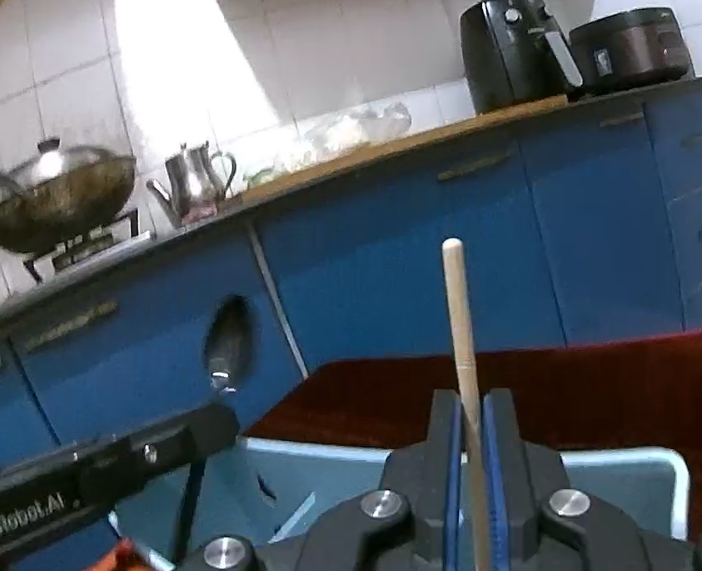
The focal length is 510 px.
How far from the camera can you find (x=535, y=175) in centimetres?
83.7

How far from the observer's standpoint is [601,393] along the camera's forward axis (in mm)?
316

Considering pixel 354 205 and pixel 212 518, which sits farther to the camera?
pixel 354 205

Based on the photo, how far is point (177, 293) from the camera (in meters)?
0.66

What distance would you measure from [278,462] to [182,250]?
523mm

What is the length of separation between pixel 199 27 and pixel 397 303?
84.1cm

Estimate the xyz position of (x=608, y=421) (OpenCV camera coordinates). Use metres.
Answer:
(0.157, 0.087, 0.283)

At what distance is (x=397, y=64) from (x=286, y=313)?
84.5 centimetres

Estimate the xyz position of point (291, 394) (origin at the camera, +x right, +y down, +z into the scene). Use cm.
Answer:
(-6.3, 10.9, 51.0)

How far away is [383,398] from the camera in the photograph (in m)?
0.43

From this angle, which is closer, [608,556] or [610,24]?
[608,556]

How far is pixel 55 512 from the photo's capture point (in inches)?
4.07

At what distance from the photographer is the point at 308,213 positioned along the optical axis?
710 mm

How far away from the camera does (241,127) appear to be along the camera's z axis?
1150 mm

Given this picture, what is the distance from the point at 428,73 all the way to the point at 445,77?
2.06 inches

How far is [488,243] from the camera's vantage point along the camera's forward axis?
0.82 metres

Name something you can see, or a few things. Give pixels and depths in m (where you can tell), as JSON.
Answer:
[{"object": "lidded wok", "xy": [55, 195], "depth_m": 0.697}, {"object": "pale wooden chopstick", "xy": [459, 313]}]

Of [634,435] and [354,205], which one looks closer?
[634,435]
